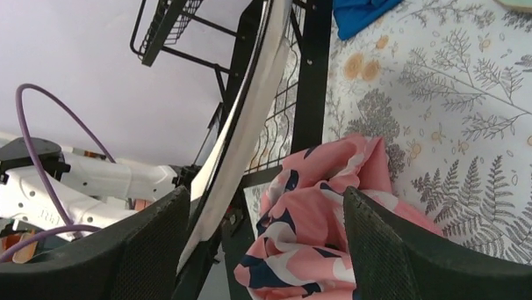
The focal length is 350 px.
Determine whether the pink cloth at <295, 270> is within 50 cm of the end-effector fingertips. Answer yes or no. Yes
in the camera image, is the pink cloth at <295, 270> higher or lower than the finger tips Lower
